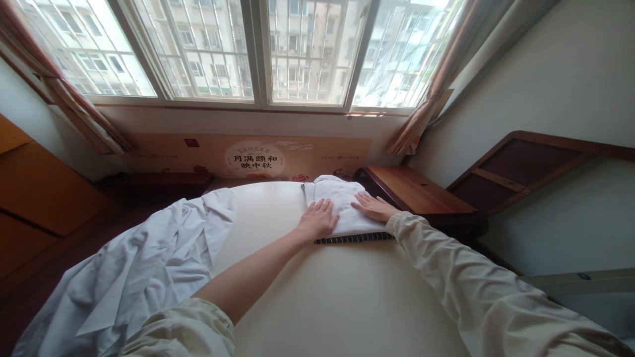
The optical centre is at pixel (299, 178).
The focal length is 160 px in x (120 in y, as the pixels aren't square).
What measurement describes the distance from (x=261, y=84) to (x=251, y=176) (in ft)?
3.376

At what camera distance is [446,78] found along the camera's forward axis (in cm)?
102.5

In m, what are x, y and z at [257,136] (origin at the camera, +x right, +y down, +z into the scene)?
(-0.353, -0.477, 1.335)

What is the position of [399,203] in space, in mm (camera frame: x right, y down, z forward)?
(649, 211, 1013)

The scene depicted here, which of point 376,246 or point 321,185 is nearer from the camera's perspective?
point 376,246

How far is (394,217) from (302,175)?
1.242m

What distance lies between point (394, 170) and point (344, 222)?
44.59 inches

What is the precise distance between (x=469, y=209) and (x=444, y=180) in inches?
14.01

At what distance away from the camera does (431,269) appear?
307 mm

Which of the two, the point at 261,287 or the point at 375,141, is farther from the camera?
the point at 375,141

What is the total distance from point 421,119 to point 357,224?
136.9cm

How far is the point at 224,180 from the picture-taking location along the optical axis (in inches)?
63.28

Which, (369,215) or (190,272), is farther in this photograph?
(369,215)

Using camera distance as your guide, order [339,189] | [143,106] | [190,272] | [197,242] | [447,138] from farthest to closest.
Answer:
1. [447,138]
2. [143,106]
3. [339,189]
4. [197,242]
5. [190,272]

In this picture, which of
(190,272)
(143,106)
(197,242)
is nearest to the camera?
(190,272)

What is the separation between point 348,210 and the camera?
51.0 centimetres

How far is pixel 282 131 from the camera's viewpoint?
1.320 meters

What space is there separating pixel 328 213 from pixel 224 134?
1.250 metres

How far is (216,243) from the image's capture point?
42.2cm

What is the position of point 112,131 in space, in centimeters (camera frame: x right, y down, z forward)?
(-134.3, -44.7, 113.3)

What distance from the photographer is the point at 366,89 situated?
3.939 ft

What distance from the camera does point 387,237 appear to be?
0.450 meters

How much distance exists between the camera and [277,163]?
4.968ft
